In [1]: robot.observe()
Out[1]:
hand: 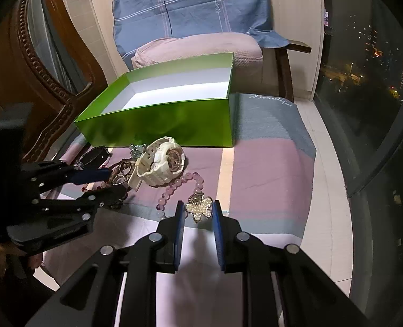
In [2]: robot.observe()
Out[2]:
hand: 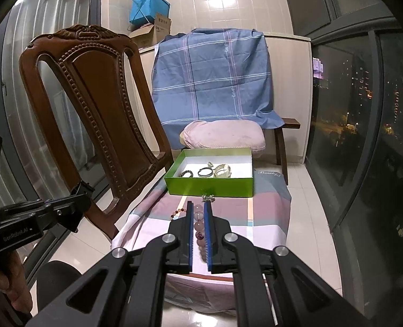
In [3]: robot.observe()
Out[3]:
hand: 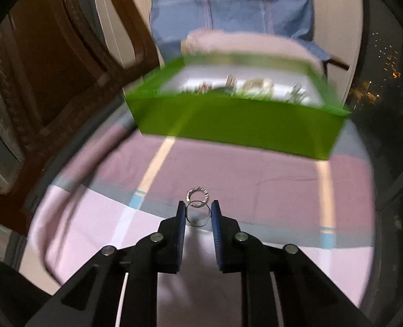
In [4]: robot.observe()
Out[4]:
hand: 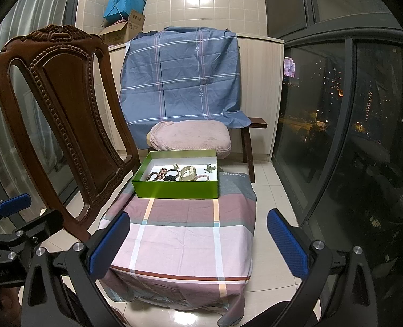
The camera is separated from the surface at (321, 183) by 66.6cm.
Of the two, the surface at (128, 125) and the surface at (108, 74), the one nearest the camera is the surface at (108, 74).
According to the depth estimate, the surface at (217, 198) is 50.9cm from the camera.
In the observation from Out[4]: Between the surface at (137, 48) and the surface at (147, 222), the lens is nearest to the surface at (147, 222).
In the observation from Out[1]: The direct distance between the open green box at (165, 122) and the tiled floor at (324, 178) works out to 74.8cm.
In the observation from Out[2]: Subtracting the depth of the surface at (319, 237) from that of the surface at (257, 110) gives 45.3cm.
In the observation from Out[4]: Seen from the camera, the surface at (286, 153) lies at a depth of 121.5cm.
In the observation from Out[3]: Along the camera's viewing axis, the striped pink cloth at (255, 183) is 16.6cm out.
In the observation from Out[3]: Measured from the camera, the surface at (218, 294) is 10.3cm away.
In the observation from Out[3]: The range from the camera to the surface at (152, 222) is 15.2cm.
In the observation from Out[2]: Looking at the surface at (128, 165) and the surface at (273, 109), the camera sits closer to the surface at (128, 165).
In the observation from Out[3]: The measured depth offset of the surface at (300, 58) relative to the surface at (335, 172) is 10.6cm.
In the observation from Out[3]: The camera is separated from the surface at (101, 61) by 18.4cm.
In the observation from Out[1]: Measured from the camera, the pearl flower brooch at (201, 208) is 12.3cm away.
